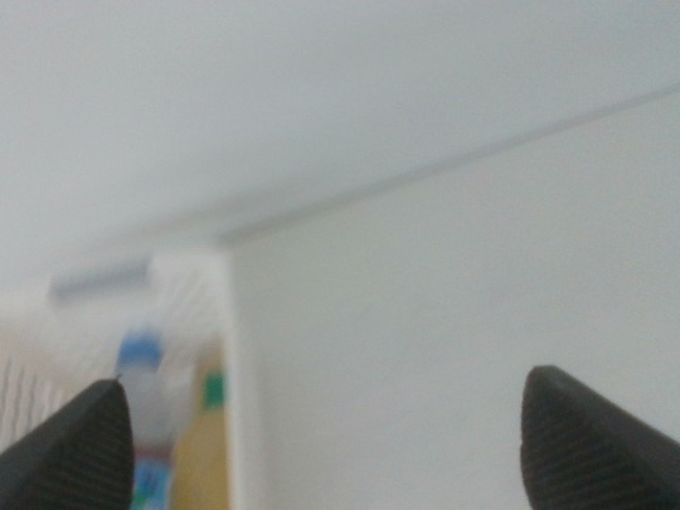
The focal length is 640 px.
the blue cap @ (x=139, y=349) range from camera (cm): 53.3
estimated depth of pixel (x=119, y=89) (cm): 44.4
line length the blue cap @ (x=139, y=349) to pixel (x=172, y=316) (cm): 5.3
